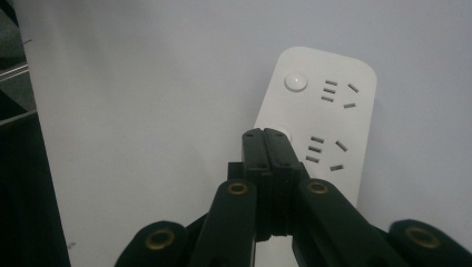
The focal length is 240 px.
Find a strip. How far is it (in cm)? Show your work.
Location: (334, 111)
Endpoints: (259, 111), (368, 134)
Size in the image = √((368 - 259)² + (134 - 111)²) = 111 px
Real size ≈ 6.7 cm
Distance from the camera = focal length · real size / size in the image = 240 · 6.7 / 111 = 14.5 cm
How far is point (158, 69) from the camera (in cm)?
20.9
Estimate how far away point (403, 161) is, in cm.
17.0
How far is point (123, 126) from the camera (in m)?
0.190
